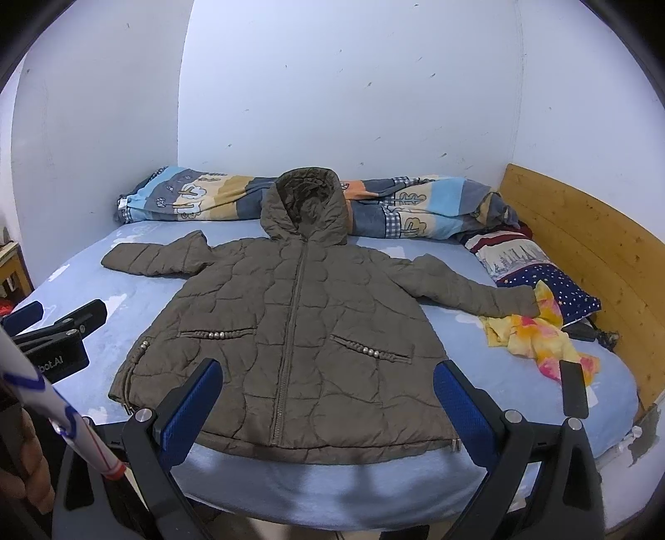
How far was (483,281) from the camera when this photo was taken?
2.217ft

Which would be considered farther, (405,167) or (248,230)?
(405,167)

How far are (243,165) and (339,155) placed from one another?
1.748ft

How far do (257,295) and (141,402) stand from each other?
11.00 inches

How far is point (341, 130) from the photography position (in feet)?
3.694

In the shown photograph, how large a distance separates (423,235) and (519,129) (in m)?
1.045

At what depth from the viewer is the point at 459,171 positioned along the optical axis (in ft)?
3.822

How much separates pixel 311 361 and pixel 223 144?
53.37 inches

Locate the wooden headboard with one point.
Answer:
(590, 265)

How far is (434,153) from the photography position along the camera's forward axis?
1.138 meters

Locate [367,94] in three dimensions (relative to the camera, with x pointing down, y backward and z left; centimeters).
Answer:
(-97.0, -100.4, -19.5)

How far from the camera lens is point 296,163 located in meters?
1.232

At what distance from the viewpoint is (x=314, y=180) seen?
78.6 centimetres

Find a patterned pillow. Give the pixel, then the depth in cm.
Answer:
(540, 269), 58.7 cm

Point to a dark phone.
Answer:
(574, 386)

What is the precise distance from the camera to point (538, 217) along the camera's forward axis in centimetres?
85.0

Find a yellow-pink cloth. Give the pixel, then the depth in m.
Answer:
(536, 332), 0.395 m

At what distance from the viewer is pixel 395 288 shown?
526 millimetres

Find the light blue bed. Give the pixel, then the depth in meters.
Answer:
(478, 370), 0.379 meters

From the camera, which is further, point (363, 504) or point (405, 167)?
point (405, 167)

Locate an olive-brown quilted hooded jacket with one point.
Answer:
(291, 320)

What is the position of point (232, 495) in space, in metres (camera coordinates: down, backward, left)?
(0.227, -0.194, 0.105)
